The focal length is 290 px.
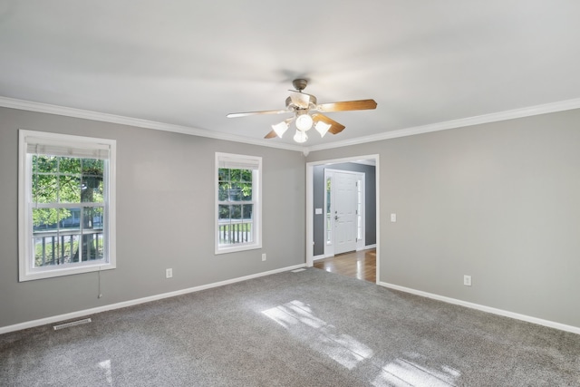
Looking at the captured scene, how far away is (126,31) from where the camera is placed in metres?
1.76

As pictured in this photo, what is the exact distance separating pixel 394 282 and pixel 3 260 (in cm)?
472

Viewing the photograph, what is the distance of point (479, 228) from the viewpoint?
3.58m

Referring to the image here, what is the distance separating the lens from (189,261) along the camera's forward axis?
4168mm

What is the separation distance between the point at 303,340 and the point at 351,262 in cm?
351

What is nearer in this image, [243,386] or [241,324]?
[243,386]

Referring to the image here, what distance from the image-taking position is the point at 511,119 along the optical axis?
3.34 meters

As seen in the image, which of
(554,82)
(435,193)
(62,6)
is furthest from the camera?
(435,193)

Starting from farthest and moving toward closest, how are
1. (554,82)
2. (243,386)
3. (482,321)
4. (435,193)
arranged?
1. (435,193)
2. (482,321)
3. (554,82)
4. (243,386)

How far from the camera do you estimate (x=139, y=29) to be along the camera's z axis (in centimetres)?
174

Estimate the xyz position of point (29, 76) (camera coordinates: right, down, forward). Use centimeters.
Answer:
(-213, -95, 238)

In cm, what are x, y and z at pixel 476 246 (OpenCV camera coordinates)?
(230, 65, 360)

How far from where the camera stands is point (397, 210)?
4387mm

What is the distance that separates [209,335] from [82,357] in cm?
105

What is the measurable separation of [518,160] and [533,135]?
297 mm

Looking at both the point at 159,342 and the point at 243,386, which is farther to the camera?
the point at 159,342

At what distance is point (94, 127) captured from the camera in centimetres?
342

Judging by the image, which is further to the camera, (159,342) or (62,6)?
(159,342)

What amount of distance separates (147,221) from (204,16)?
9.53 feet

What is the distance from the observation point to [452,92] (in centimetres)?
277

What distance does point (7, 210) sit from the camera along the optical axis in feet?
9.62

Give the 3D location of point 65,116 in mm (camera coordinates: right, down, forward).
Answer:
(-2489, -855, 3236)

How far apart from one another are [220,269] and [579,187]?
4441mm
